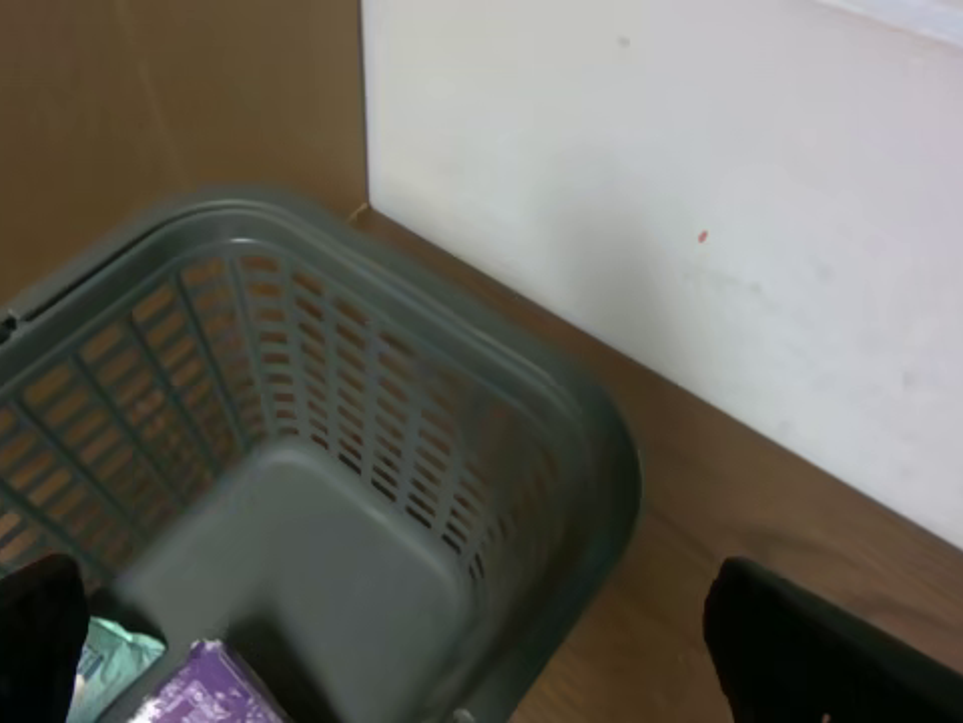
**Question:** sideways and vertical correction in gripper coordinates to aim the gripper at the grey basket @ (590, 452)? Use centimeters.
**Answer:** Right by 8.8 centimeters and down by 9.2 centimeters

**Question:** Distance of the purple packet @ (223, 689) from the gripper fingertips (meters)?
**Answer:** 0.351 meters

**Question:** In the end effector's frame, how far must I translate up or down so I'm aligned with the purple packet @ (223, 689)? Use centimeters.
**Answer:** Down by 27.5 centimeters

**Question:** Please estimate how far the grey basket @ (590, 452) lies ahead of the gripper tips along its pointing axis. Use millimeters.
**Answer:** 173 millimeters

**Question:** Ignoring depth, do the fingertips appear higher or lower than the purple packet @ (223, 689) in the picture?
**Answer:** Higher

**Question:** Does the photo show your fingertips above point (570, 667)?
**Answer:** Yes

